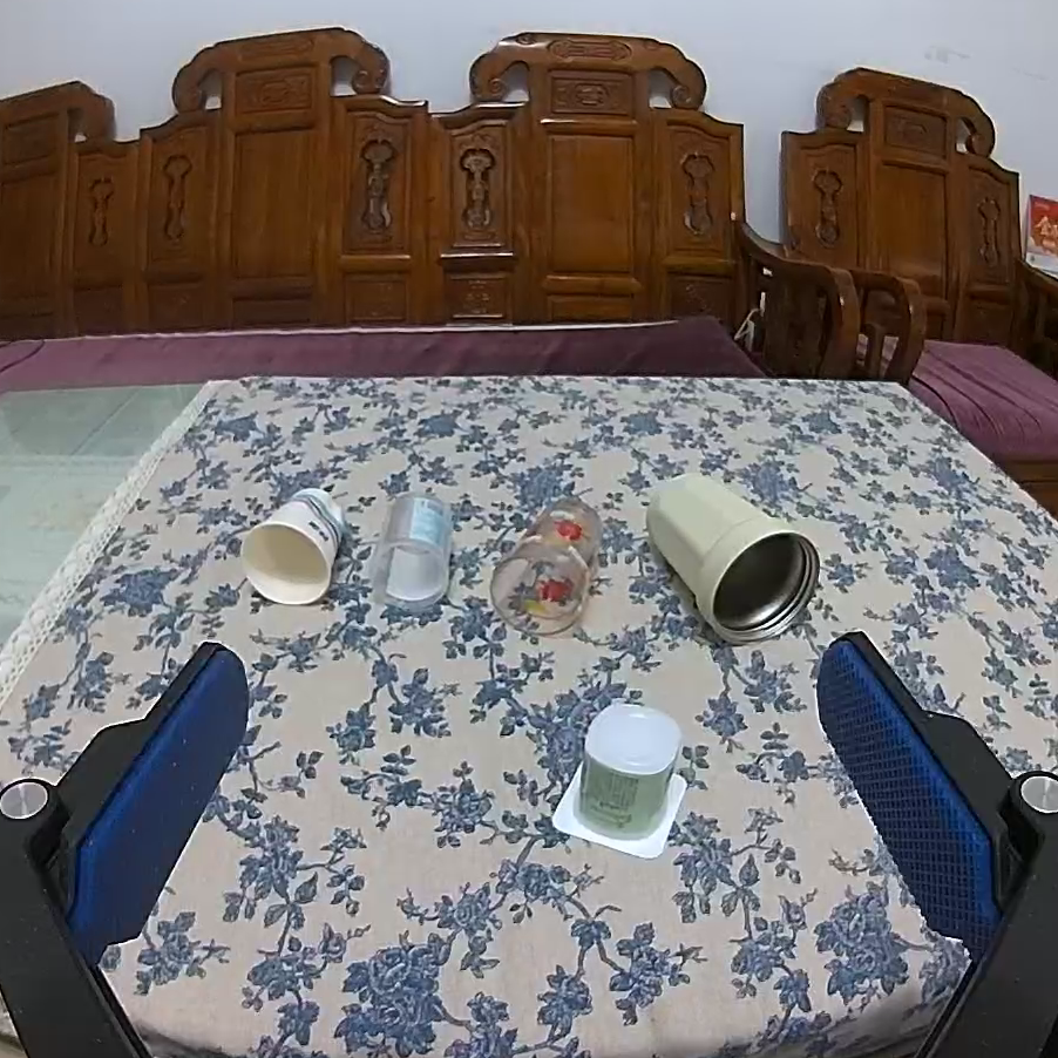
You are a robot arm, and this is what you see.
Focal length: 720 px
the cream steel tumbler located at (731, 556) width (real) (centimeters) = 8
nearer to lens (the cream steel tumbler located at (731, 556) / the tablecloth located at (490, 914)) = tablecloth
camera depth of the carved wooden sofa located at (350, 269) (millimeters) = 1526
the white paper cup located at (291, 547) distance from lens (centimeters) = 51
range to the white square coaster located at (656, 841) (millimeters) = 345
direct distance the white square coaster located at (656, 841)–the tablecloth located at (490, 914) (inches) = 4
